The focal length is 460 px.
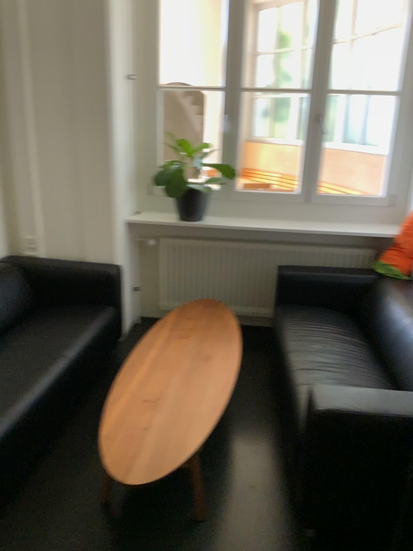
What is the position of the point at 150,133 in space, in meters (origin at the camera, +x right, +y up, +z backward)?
(-0.44, 1.08, -3.65)

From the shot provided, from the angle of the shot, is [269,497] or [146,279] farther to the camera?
[146,279]

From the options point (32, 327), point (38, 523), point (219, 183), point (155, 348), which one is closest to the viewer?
point (38, 523)

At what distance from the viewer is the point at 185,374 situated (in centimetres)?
229

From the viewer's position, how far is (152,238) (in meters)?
3.57

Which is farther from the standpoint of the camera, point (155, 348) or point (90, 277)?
point (90, 277)

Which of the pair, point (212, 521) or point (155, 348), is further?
point (155, 348)

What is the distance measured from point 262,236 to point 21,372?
6.29 feet

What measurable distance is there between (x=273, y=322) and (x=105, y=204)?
139 cm

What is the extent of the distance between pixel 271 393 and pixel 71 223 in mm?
1774

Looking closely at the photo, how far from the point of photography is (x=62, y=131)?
304 cm

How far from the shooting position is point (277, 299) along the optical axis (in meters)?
3.17

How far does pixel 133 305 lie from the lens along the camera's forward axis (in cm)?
381

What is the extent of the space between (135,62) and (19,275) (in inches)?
70.0

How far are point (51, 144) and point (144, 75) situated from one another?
3.08ft

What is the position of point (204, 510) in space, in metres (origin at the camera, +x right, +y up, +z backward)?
(-0.01, -1.03, -1.97)

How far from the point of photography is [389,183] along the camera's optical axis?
3.41 metres

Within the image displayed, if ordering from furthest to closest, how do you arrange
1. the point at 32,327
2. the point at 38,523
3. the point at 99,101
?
the point at 99,101 > the point at 32,327 > the point at 38,523

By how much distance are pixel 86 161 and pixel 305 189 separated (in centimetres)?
162

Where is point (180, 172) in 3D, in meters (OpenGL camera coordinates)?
(-0.18, 0.70, -3.29)

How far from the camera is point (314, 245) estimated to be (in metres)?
3.42

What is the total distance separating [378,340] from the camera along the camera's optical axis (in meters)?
2.56

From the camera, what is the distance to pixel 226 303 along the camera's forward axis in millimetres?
3617
